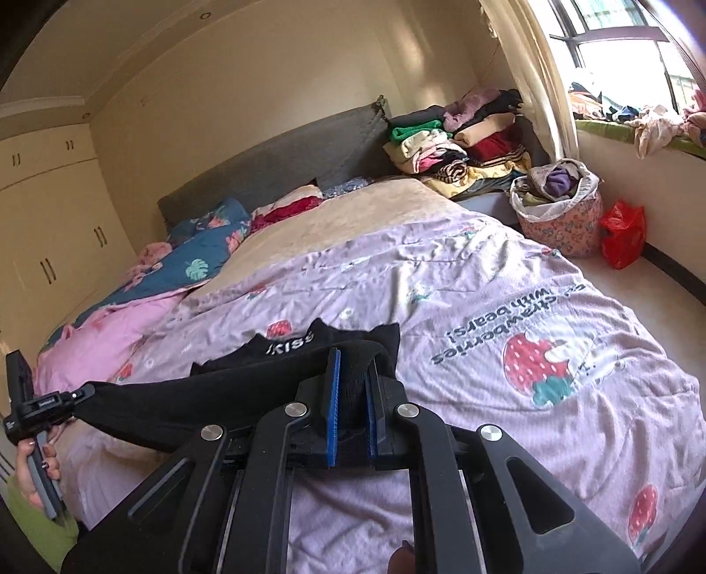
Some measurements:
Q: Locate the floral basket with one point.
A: <560, 212>
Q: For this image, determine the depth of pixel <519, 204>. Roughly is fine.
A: About 1.17 metres
